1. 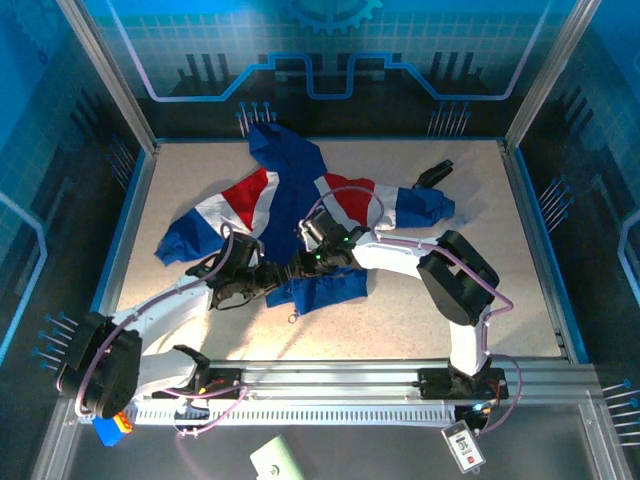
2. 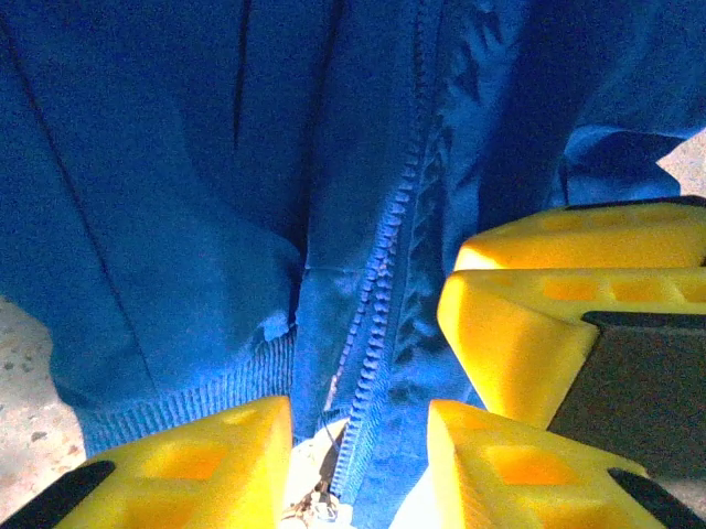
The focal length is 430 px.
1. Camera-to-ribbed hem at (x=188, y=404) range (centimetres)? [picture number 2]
about 11.7 cm
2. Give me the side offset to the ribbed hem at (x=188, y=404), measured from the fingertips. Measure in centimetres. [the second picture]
left: 4.7 cm
